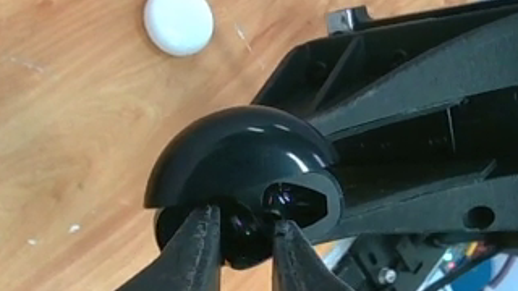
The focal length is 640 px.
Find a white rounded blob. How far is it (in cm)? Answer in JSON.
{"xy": [178, 13], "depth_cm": 42.4}
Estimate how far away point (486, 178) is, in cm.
18.8
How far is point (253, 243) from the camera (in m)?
0.151
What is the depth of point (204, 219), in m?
0.136
